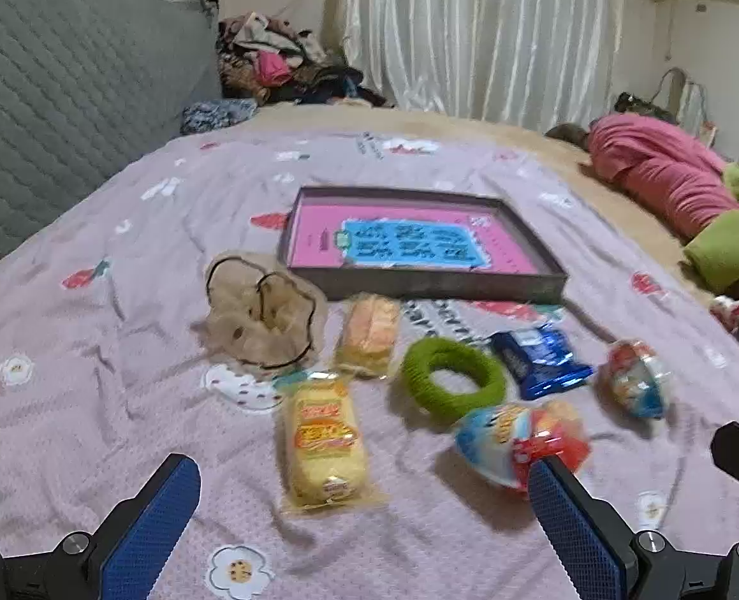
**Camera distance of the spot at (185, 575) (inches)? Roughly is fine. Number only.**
6

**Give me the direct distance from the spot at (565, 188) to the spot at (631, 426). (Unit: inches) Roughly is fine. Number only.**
27

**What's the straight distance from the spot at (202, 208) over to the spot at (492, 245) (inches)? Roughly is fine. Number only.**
16

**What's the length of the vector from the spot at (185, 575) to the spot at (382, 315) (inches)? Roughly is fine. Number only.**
9

